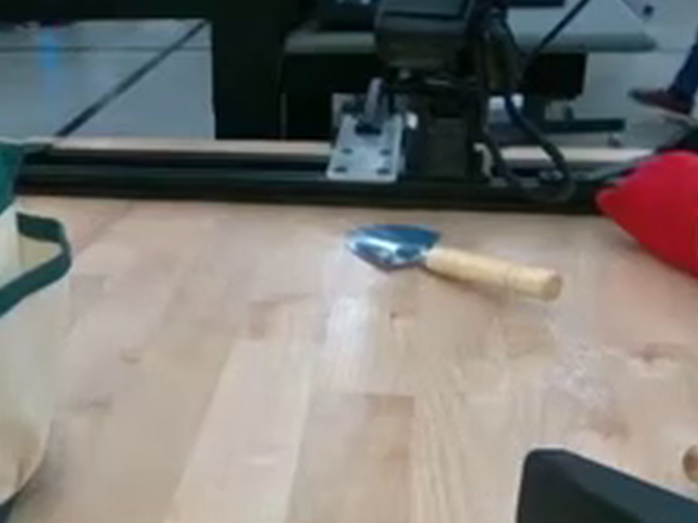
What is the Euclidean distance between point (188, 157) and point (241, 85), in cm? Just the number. 30.6
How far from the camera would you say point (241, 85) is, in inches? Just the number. 43.8
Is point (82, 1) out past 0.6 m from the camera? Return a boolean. true
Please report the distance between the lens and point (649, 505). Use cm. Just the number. 9.5
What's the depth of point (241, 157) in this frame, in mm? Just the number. 822
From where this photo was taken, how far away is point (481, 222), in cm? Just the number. 73.2
